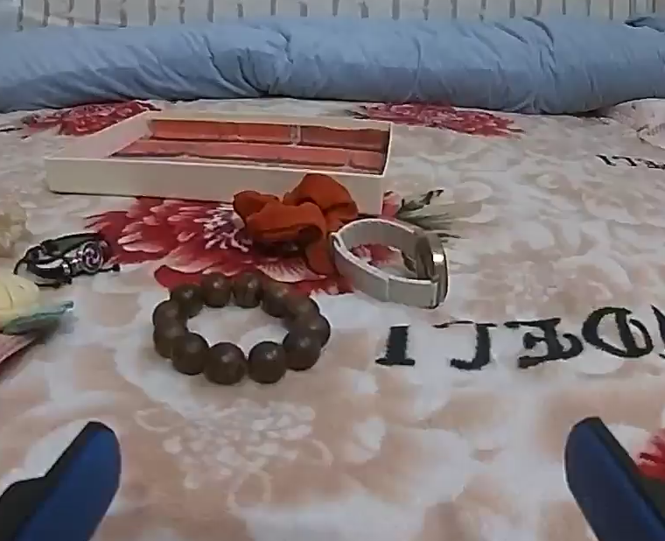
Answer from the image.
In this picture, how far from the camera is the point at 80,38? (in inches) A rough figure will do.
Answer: 37 in.
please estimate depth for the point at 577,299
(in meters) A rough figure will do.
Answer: 0.32 m.
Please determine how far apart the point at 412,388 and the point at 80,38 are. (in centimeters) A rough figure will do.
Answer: 105 cm.
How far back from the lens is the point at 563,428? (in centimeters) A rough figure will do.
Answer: 21 cm.
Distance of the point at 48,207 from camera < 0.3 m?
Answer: No.
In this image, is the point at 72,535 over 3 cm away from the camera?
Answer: Yes.
